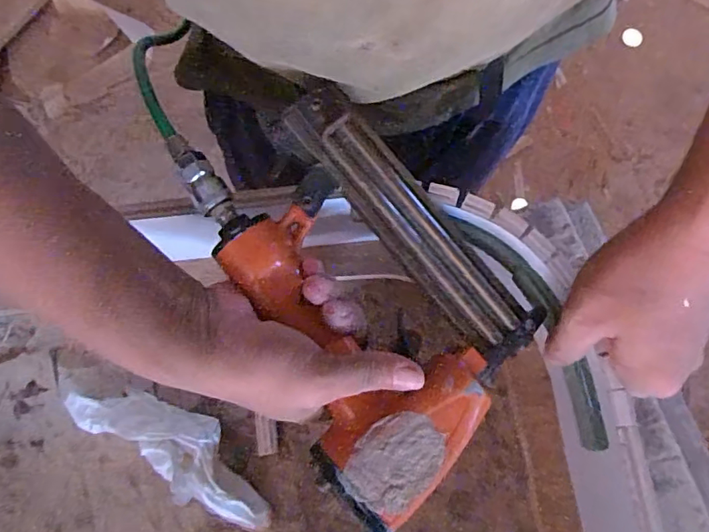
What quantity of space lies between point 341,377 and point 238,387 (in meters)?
0.056

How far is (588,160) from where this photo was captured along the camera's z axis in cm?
47.4

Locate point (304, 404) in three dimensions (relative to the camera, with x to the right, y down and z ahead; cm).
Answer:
(-2.7, 7.6, 28.6)

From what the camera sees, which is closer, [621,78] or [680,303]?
[680,303]

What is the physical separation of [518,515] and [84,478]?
1.067ft

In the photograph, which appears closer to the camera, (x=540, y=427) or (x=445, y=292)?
(x=445, y=292)

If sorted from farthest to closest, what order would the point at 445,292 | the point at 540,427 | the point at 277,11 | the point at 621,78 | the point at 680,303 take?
1. the point at 621,78
2. the point at 540,427
3. the point at 445,292
4. the point at 680,303
5. the point at 277,11

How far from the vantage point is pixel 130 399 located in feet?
1.297

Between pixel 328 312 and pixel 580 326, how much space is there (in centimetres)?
14.1

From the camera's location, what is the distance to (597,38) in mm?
446

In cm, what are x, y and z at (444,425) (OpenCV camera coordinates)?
(5.3, 9.4, 30.7)

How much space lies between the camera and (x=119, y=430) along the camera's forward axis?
1.214ft

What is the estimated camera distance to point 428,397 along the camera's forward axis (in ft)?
1.016

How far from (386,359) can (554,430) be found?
6.98 inches

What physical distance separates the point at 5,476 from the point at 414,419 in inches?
12.56

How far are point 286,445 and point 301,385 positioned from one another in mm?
139

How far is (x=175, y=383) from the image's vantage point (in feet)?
0.893

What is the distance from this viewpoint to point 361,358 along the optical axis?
0.981 feet

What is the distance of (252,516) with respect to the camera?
0.364m

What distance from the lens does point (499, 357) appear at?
0.329 meters

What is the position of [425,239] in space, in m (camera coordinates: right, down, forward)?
(0.045, -0.017, 0.337)

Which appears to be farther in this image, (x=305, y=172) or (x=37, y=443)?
(x=37, y=443)

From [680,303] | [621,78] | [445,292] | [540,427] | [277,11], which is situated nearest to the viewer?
[277,11]
